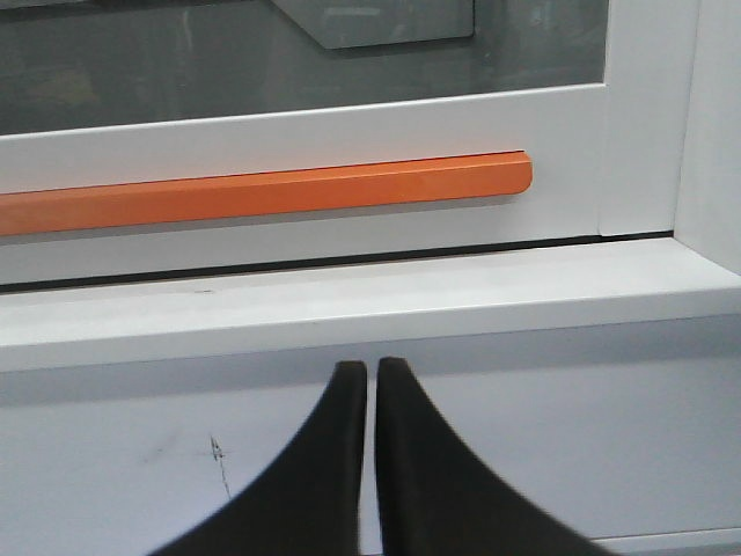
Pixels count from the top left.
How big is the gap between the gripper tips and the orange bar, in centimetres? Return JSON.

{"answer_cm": 27.7}

